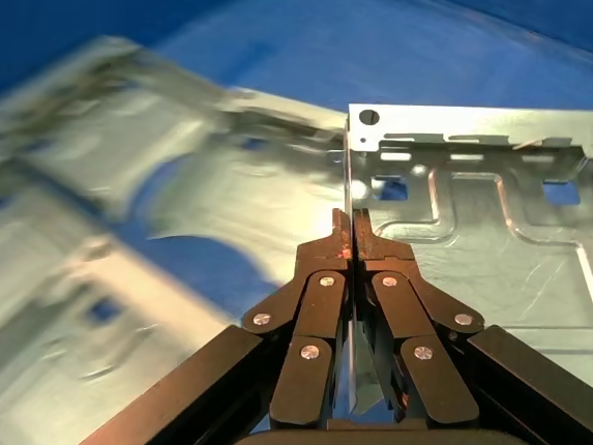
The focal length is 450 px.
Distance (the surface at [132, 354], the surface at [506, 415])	16 cm
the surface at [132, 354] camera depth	20 cm
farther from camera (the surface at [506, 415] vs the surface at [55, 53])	The surface at [55, 53]
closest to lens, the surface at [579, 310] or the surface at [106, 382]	The surface at [579, 310]
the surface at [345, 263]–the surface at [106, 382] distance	13 cm
